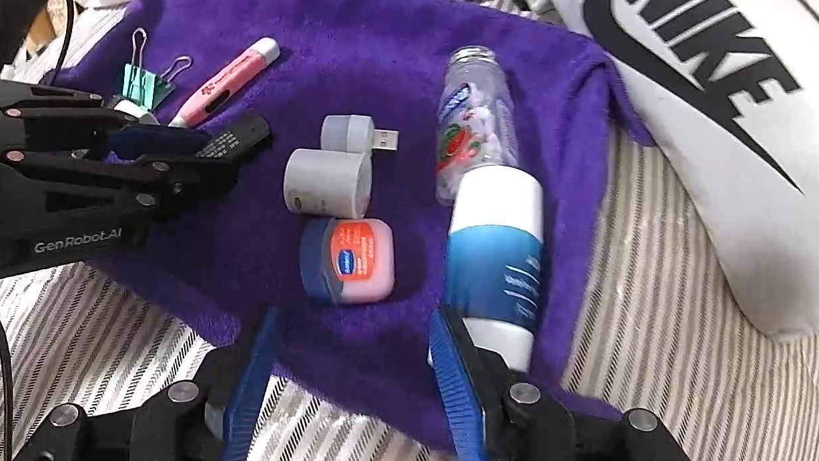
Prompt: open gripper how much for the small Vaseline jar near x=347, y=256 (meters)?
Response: Looks like 0.036 m.

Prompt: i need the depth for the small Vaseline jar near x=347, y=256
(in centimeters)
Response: Its depth is about 15.5 cm.

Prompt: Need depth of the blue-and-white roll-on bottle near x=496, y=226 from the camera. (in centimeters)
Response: Looks like 13.7 cm.

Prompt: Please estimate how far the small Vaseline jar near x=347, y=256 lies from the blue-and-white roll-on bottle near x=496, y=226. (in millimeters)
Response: My estimate is 56 mm.

